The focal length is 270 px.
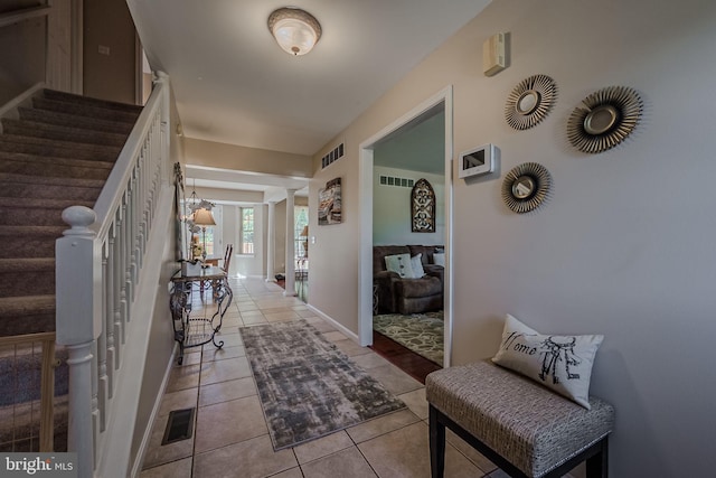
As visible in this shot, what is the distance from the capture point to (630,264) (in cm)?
112

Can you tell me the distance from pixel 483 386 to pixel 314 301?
3.50 metres

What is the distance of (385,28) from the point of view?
1.88 m

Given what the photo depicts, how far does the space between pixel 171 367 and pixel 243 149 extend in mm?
3002

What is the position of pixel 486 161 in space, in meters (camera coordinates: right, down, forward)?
(0.78, -0.47, 1.65)

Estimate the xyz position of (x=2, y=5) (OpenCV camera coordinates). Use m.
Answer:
(-3.06, -2.01, 2.32)

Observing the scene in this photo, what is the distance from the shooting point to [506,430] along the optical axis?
3.22ft

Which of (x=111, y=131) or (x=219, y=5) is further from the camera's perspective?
(x=111, y=131)

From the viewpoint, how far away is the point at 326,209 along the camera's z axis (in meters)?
3.89

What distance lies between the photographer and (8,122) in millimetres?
2232

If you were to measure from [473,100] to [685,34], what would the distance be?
0.92 metres

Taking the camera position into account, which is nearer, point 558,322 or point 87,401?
point 87,401

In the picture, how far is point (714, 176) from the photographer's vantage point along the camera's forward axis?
931mm

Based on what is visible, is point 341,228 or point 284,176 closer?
point 341,228

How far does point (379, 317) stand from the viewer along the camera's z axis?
4.15m

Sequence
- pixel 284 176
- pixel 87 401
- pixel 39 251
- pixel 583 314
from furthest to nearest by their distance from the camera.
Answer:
pixel 284 176 → pixel 39 251 → pixel 583 314 → pixel 87 401

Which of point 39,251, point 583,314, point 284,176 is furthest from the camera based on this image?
point 284,176

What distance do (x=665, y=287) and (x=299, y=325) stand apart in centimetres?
353

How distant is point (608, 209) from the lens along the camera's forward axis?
1178 mm

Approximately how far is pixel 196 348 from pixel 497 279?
10.2 feet

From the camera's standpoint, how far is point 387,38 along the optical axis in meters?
1.97

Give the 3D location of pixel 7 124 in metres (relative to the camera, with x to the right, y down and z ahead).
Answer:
(-2.89, -0.94, 2.23)

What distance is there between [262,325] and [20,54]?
3.63m
